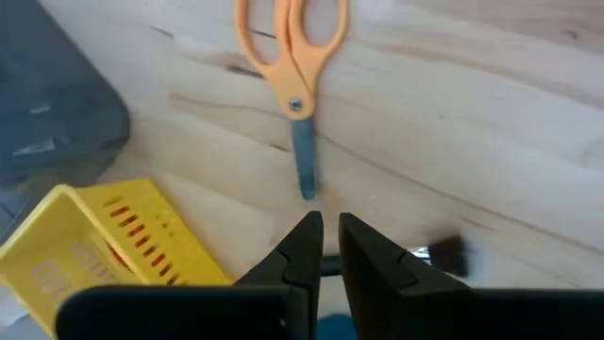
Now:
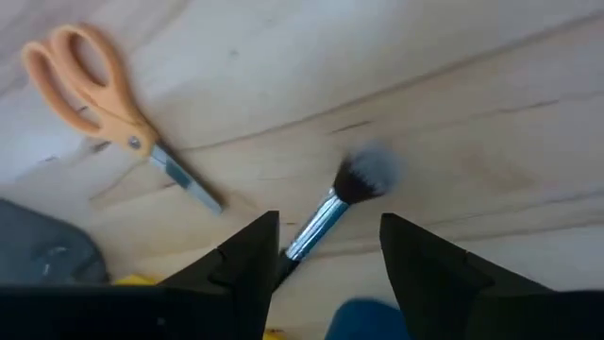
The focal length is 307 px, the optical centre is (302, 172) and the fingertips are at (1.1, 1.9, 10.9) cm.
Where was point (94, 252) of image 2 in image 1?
[125, 136]
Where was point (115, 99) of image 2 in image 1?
[316, 64]
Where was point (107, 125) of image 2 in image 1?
[279, 68]
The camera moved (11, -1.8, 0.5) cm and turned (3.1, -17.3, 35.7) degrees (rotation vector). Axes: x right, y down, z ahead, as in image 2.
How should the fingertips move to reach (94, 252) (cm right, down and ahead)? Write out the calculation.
In image 1: (125, 136)
Lens distortion: small
Corrected for the turn = (125, 136) rotated by (-3.1, 17.3, -35.7) degrees = (243, 227)
Disparity in x = 243 - 94 = 149 px
Pixels from centre = 243 - 302 = -59 px
Depth = (focal length · move right - pixels from centre · move ahead) / disparity = (307 · 11 - (-59) · 0.5) / 149 = (3377 - (-29.5)) / 149 = 3406.5 / 149 = 22.9 cm
Right of the camera ≈ -15.7 cm
Down from the camera ≈ 6.1 cm
From the fingertips = (right, down, depth) - fingertips = (-15.7, 6.1, 22.9) - (1.1, 1.9, 10.9) = (-16.8, 4.2, 12.0) cm
Would the fingertips close on that exact spot? no
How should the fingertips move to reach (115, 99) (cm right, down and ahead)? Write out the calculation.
In image 1: (316, 64)
Lens distortion: small
Corrected for the turn = (316, 64) rotated by (-3.1, 17.3, -35.7) degrees = (342, 63)
Disparity in x = 342 - 115 = 227 px
Pixels from centre = 342 - 302 = 40 px
Depth = (focal length · move right - pixels from centre · move ahead) / disparity = (307 · 11 - 40 · 0.5) / 227 = (3377 - 20) / 227 = 3357 / 227 = 14.8 cm
Right of the camera = (x - centre x) · depth / focal length = (115 - 302) · 14.8 / 307 = -9.0 cm
Down from the camera = (y - centre y) · depth / focal length = (99 - 172) · 14.8 / 307 = -3.5 cm
From the fingertips = (right, down, depth) - fingertips = (-9.0, -3.5, 14.8) - (1.1, 1.9, 10.9) = (-10.1, -5.4, 3.9) cm
Would the fingertips close on that exact spot? no
